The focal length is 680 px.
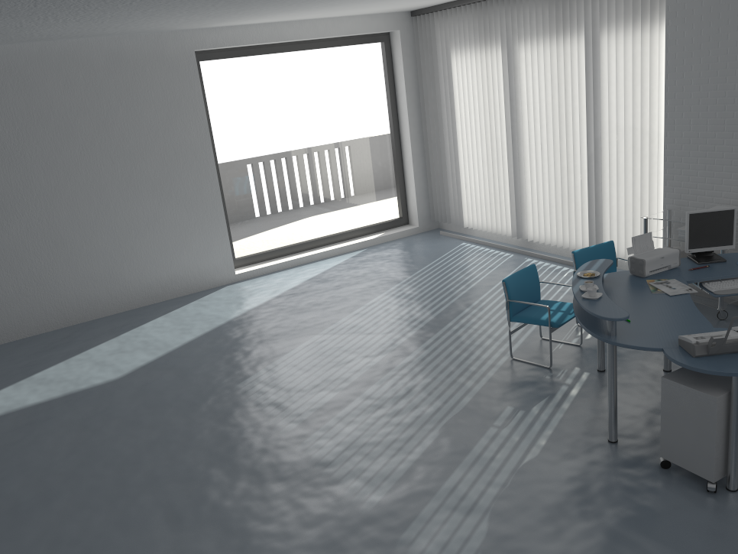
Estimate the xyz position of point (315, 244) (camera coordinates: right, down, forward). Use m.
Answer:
(-0.77, -0.48, 9.86)

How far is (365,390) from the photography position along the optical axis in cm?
557

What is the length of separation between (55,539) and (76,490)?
0.52 meters

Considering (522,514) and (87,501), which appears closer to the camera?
(522,514)

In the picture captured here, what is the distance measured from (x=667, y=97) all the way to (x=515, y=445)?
3.90 m

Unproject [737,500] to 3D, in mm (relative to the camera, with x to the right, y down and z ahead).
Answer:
(2041, 1236, 3760)

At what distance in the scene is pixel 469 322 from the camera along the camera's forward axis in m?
6.73

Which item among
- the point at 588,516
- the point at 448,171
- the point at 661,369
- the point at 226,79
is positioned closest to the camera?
the point at 588,516

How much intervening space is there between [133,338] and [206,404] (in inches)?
85.6

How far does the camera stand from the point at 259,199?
9364 millimetres

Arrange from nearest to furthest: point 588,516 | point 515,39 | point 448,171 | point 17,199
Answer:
point 588,516 → point 17,199 → point 515,39 → point 448,171

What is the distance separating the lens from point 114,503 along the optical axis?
4.43 meters

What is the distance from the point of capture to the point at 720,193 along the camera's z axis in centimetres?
626

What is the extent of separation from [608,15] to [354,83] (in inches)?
154

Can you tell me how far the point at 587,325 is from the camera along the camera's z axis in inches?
173

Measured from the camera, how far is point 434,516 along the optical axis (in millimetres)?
3924

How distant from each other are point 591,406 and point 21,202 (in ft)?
20.9

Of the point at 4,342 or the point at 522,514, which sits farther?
the point at 4,342

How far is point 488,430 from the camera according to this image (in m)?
4.75

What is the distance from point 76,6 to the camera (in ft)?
16.5

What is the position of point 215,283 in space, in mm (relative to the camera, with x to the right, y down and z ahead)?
(-2032, 91, 8927)

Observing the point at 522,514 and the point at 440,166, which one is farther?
the point at 440,166

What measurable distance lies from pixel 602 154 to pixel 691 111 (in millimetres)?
1164
